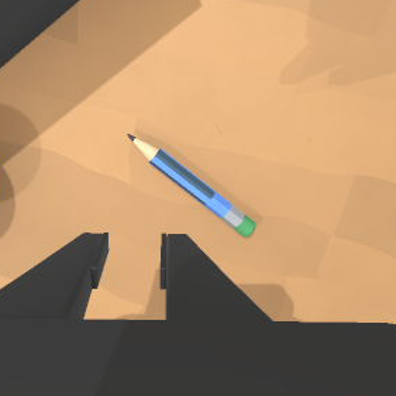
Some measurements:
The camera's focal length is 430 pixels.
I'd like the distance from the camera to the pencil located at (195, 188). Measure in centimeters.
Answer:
Around 24.5 centimeters.
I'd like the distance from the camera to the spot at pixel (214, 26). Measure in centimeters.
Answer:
Around 23.0 centimeters.
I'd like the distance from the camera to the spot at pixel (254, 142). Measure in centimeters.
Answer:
Around 24.9 centimeters.
